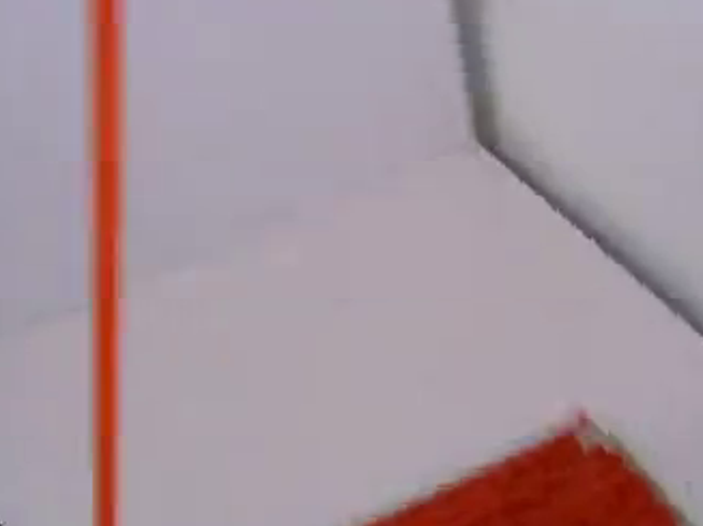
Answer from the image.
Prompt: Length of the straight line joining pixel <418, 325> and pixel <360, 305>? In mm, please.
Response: 65 millimetres

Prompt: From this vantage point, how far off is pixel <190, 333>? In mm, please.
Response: 798 millimetres

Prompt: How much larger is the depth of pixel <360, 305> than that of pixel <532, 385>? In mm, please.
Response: 120 millimetres

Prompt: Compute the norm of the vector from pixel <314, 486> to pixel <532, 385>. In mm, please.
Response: 183 millimetres

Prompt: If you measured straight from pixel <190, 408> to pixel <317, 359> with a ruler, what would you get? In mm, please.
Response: 113 millimetres

